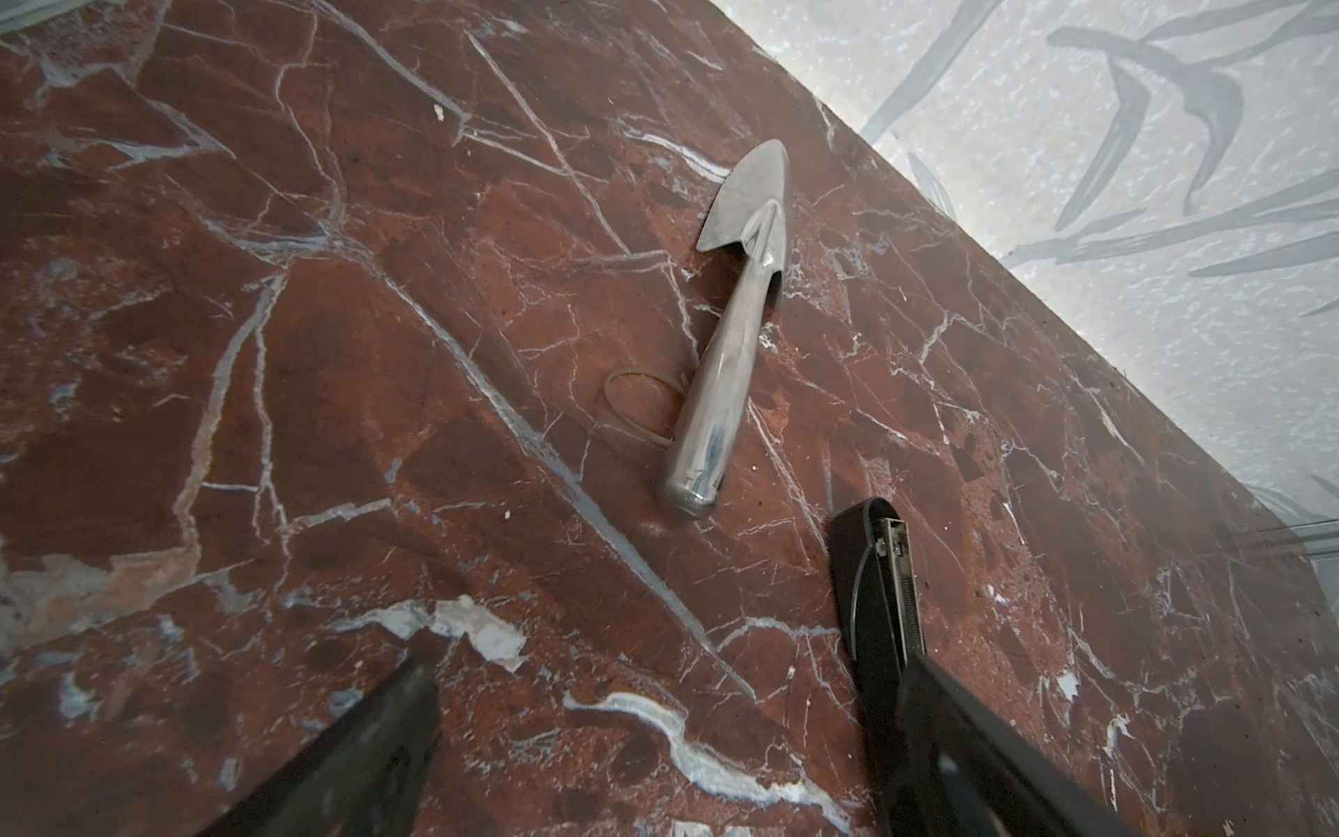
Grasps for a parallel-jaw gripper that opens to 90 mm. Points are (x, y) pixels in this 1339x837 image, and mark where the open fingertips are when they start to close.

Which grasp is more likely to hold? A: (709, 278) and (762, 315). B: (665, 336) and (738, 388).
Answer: A

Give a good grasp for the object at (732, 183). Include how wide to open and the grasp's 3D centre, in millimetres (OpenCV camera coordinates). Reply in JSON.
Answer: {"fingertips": [[696, 271], [774, 320]], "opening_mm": 52, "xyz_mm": [38, -62, 261]}

